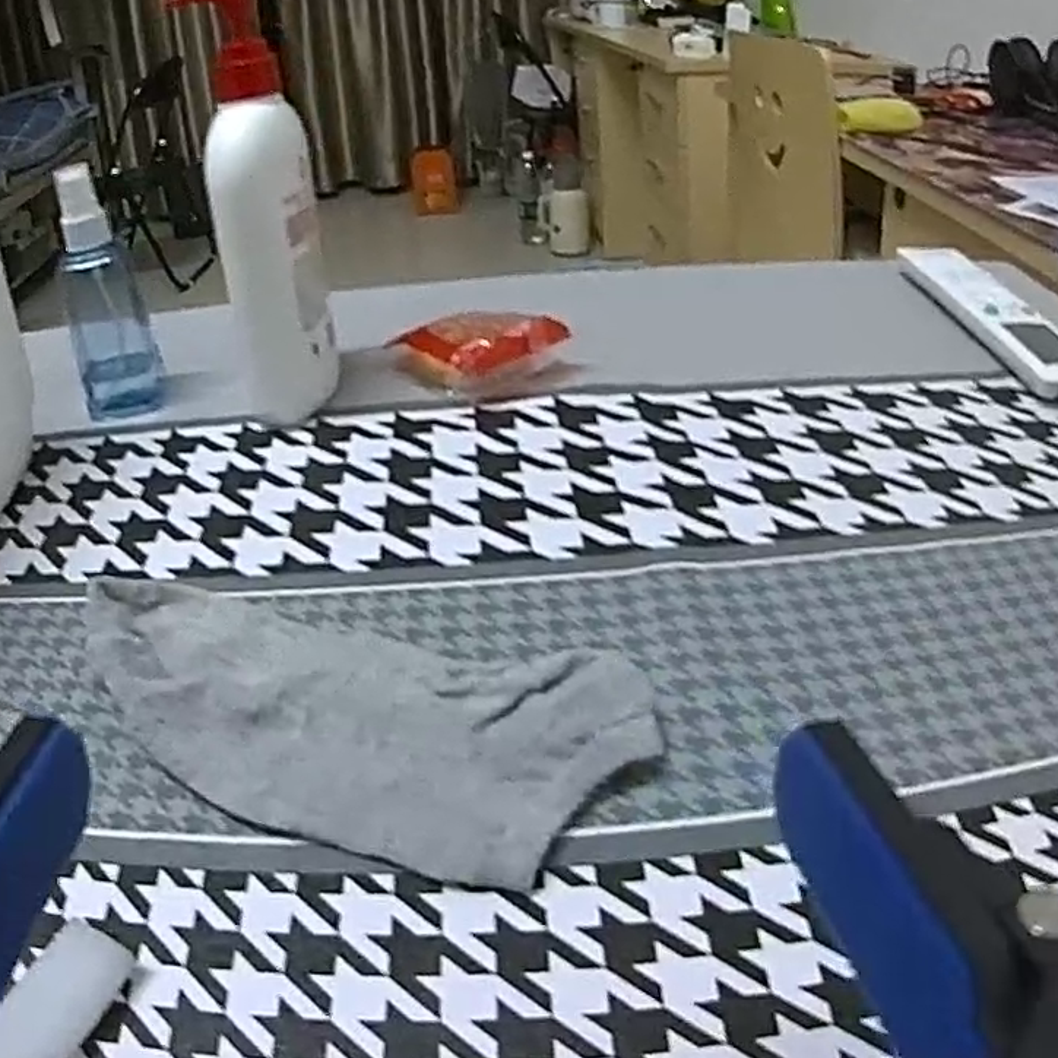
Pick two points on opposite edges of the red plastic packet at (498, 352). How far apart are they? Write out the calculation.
Actual size ≈ 7.4 cm
Endpoints: (399, 352), (553, 352)
Size in pixels = 553 − 399 = 154 px
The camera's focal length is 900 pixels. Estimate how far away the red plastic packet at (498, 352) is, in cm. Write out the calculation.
Depth = focal length × actual size ÷ size in pixels = 900 × 7.4 ÷ 154 = 43.2 cm
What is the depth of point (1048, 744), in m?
0.205
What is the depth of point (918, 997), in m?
0.067
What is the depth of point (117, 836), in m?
0.221
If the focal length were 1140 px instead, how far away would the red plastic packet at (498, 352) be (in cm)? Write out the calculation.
Depth = focal length × actual size ÷ size in pixels = 1140 × 7.4 ÷ 154 = 54.8 cm
